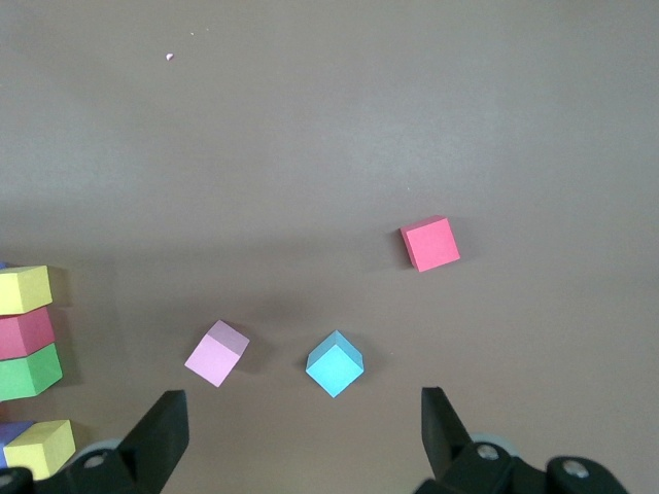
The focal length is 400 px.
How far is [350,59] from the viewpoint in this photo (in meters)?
0.565

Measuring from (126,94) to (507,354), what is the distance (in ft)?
2.296

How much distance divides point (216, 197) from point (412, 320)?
13.92 inches

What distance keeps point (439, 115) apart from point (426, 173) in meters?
0.084

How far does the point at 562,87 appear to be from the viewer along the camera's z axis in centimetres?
56.6

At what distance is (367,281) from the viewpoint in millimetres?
612

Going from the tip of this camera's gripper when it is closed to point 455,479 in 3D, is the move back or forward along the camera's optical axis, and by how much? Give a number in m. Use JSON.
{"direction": "back", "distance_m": 0.070}

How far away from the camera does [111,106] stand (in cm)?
58.0

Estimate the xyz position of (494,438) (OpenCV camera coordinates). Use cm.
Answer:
(26.6, 31.1, 64.6)

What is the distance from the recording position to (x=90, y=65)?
572mm

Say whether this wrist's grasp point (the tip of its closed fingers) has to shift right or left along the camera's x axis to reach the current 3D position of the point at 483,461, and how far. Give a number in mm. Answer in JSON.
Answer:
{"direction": "right", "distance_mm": 49}

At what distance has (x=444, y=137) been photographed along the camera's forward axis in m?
0.579

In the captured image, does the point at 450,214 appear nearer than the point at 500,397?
Yes

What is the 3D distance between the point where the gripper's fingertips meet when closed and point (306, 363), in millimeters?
486

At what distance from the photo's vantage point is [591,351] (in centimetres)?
62.3

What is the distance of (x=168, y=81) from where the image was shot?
57.3 cm

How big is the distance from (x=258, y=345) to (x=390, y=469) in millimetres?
304

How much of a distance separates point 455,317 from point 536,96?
346 mm

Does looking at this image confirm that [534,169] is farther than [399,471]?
No

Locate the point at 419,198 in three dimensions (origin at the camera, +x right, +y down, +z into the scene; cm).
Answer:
(13.0, -7.5, 59.3)

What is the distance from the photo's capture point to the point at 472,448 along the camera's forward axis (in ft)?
0.345

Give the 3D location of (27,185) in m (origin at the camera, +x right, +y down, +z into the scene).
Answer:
(-0.462, -0.095, 0.598)

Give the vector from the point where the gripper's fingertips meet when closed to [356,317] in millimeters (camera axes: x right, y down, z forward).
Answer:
(49, 47, 457)

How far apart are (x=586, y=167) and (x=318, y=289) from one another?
437mm
